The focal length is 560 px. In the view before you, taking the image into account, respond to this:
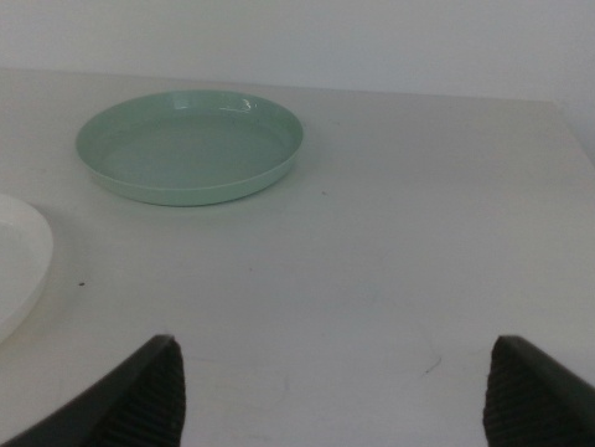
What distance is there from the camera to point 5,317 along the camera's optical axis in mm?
302

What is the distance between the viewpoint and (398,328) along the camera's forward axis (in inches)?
12.65

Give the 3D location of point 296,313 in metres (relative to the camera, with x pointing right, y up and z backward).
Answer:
(0.000, -0.053, -0.329)

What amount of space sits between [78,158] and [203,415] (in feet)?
0.794

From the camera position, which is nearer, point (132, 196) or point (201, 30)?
point (132, 196)

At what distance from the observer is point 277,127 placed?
508 mm

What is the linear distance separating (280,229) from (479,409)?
180 millimetres

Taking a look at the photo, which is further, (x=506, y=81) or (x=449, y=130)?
(x=506, y=81)

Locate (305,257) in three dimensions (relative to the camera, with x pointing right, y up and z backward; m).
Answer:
(0.005, -0.023, -0.371)

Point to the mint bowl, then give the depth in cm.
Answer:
(192, 147), 49.0 cm

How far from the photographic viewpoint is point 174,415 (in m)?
0.110

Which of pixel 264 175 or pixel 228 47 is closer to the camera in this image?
pixel 264 175

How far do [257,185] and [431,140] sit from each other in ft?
0.617

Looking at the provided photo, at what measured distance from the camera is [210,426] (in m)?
0.268

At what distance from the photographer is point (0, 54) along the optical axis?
62.6 centimetres

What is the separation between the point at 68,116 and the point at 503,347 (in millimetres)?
512

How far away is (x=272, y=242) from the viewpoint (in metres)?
0.384

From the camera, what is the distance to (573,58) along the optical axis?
0.572 m
